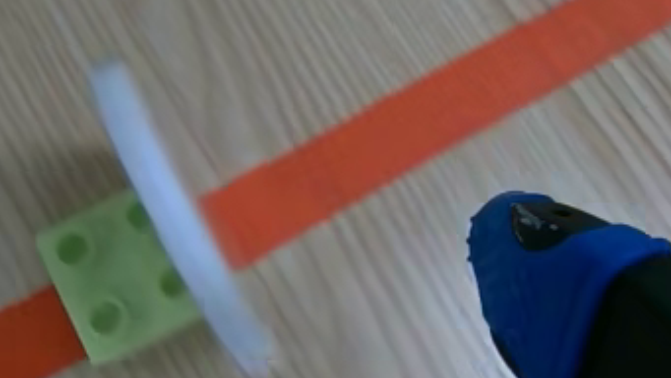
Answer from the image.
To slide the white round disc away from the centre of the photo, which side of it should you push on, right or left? Right.
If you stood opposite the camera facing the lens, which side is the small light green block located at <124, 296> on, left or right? Right.
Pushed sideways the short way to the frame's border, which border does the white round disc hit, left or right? Left.
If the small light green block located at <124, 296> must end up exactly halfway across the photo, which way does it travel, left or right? Right.
